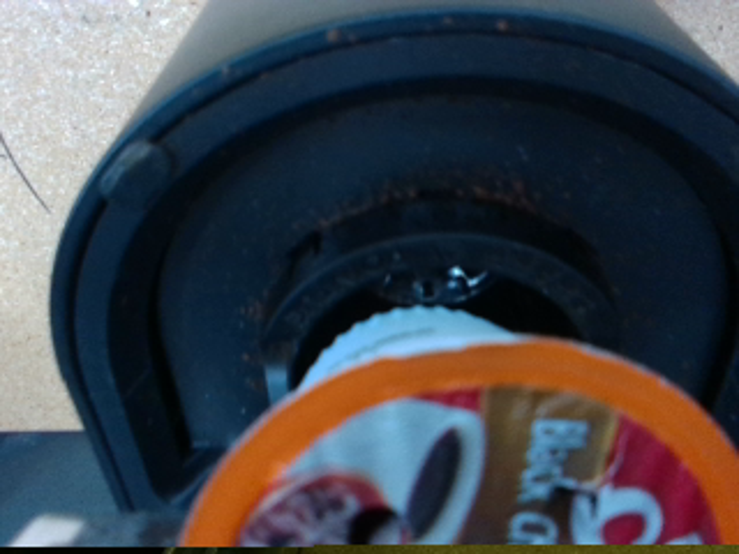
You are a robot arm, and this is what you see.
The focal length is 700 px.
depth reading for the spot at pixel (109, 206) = 9.2 cm
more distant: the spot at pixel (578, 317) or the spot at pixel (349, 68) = the spot at pixel (578, 317)
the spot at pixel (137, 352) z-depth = 11.5 cm
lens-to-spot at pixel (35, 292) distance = 45.7 cm
